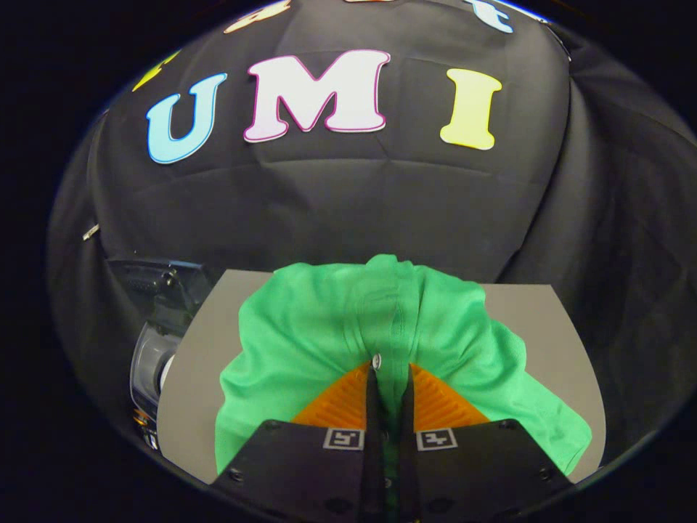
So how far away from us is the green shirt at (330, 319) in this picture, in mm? 162 millimetres
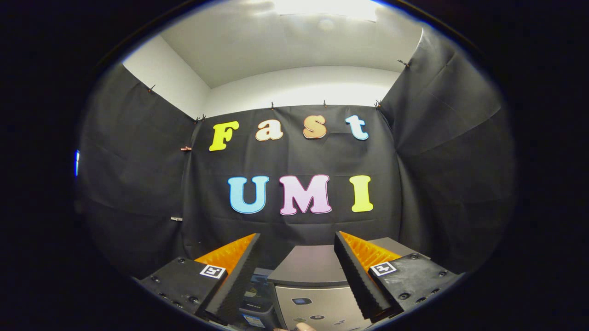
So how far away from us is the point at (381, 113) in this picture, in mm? 1226 millimetres
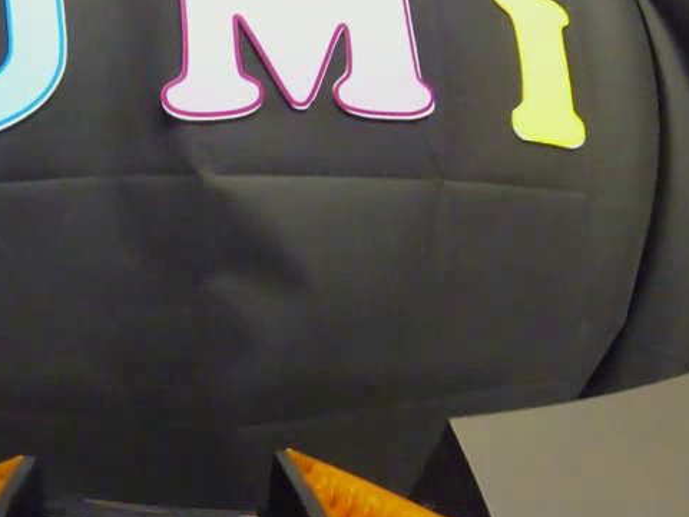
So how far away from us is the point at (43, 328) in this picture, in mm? 504 millimetres
